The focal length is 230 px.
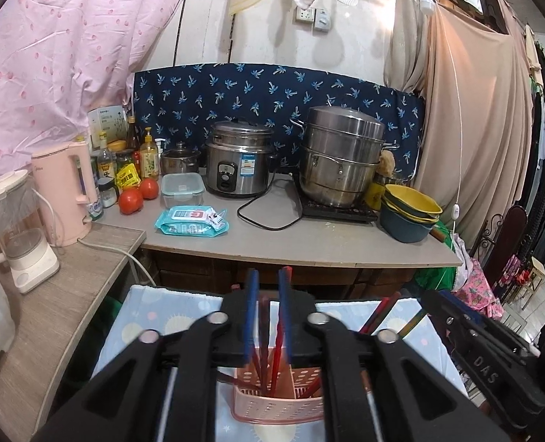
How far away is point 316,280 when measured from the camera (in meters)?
0.734

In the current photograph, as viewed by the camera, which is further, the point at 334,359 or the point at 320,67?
the point at 320,67

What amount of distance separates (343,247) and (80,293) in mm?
665

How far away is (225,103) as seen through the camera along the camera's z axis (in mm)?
893

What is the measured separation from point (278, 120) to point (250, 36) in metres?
0.469

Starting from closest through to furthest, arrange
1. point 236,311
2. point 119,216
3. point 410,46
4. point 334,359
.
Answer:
point 334,359 < point 236,311 < point 119,216 < point 410,46

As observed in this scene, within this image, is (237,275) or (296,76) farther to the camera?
(296,76)

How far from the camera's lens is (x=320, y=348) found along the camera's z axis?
0.064 metres

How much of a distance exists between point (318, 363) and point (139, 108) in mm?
1207

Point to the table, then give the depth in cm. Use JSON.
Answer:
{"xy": [305, 241], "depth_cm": 63.0}

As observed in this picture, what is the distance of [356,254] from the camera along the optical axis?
608mm

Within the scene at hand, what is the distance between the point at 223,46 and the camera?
32.90 inches

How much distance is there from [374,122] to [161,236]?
2.369 feet

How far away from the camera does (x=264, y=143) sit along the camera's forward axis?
2.507 ft

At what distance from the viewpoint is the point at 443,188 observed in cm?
91.4

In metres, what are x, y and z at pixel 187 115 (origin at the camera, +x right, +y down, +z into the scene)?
(-0.400, -0.494, 0.925)

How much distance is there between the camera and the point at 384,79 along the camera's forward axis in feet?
3.037

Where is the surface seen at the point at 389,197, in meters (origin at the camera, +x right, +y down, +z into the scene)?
(0.399, -0.079, 0.696)
